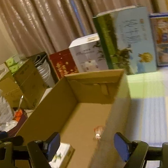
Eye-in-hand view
Input: hey which is further back, the point at (x=127, y=131) or the open cardboard box near (x=54, y=107)
Output: open cardboard box near (x=54, y=107)
Input: hey which is further back, the point at (x=106, y=155) or the point at (x=36, y=42)
Output: point at (x=36, y=42)
Input: hey which is further back, the point at (x=86, y=18) or the point at (x=158, y=27)
Output: point at (x=86, y=18)
Input: hey which is further back, the point at (x=87, y=7) or the point at (x=68, y=110)
Output: point at (x=87, y=7)
Input: Straight-line distance, the point at (x=86, y=18) to the open cardboard box near (x=54, y=107), in cm? Just the number.
Output: 119.5
